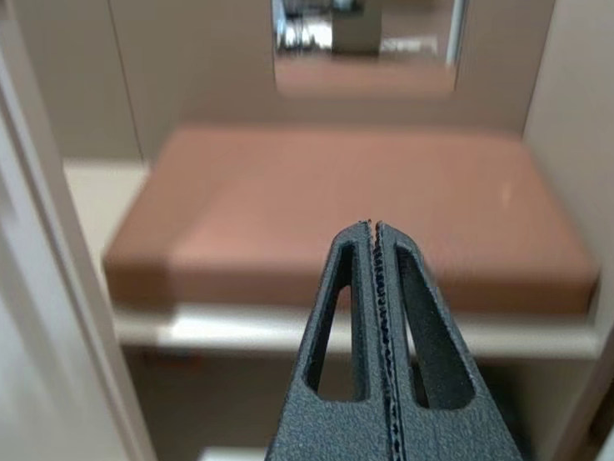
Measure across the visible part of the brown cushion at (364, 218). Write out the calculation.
Actual size ≈ 66.3 cm
Endpoints: (126, 215), (570, 222)
Size in pixels = √((570 − 126)² + (222 − 215)²) = 444 px
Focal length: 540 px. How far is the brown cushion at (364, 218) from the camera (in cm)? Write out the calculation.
Depth = focal length × actual size / size in pixels = 540 × 66.3 / 444 = 80.6 cm
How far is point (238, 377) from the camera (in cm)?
112.2
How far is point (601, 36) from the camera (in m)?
0.738
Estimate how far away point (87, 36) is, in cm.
96.3
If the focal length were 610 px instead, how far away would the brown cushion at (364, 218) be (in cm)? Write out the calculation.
Depth = focal length × actual size / size in pixels = 610 × 66.3 / 444 = 91.1 cm
